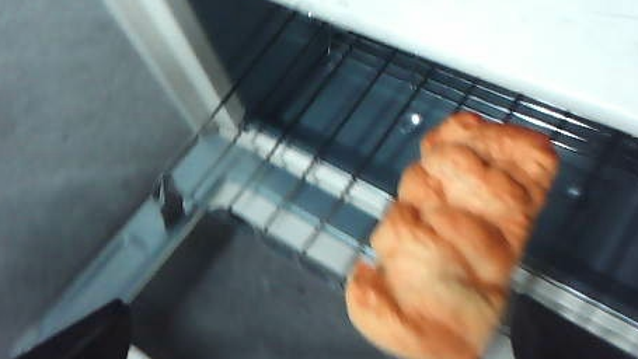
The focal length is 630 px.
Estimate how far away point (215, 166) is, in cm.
37.8
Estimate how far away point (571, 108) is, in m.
0.156
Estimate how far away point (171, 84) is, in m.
0.341
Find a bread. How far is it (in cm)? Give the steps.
Position in the image: (450, 239)
Endpoints: (397, 355), (511, 126)
Size in the image = sqrt((511 - 397)^2 + (355 - 126)^2) = 256 px
Actual size ≈ 9.8 cm
Depth = focal length * actual size / size in the image = 630 * 9.8 / 256 = 24.1 cm
